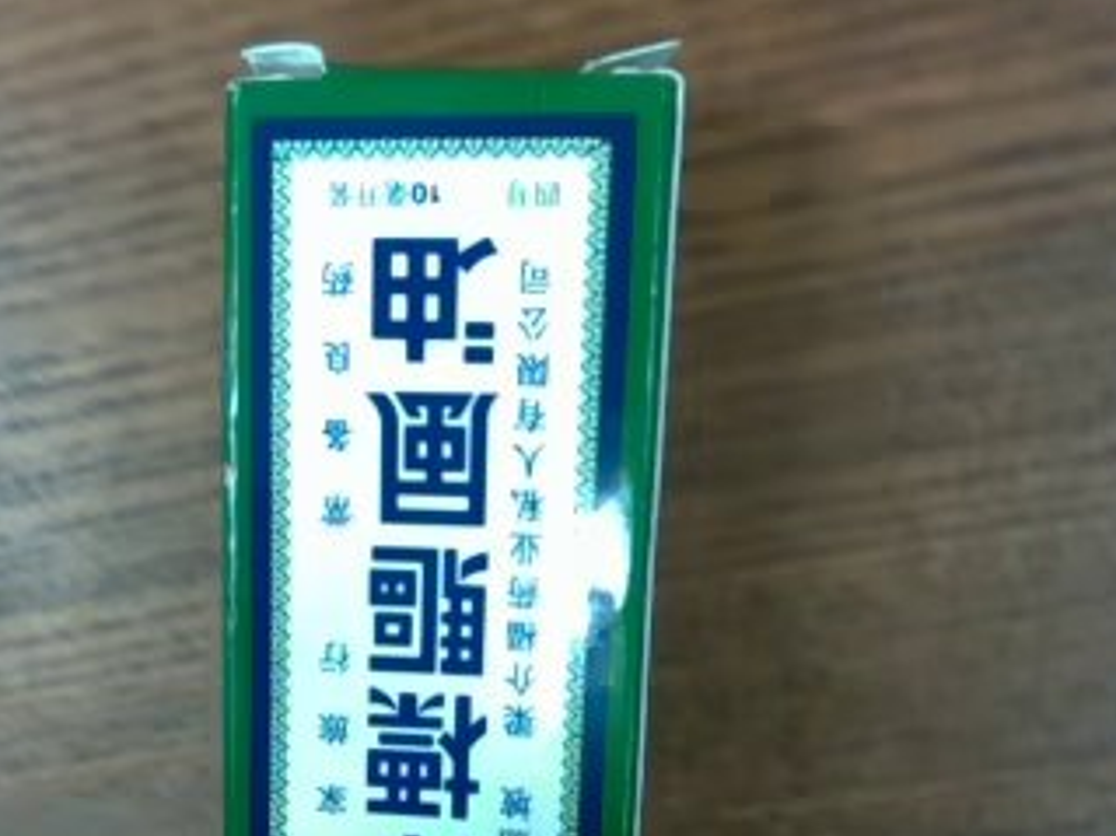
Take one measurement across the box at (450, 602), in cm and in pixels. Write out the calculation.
Physical span ≈ 2.9 cm
Opposite edges: (229, 599), (649, 605)
Span in the image = √((649 − 229)² + (605 − 599)²) = 420 px
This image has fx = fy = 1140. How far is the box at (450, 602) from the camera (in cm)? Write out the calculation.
Depth = focal length × physical span / span in the image = 1140 × 2.9 / 420 = 7.9 cm
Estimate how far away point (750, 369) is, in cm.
10.4
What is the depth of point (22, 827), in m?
0.120
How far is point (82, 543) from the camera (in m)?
0.115
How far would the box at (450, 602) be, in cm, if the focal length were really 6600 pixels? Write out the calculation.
Depth = focal length × physical span / span in the image = 6600 × 2.9 / 420 = 45.6 cm
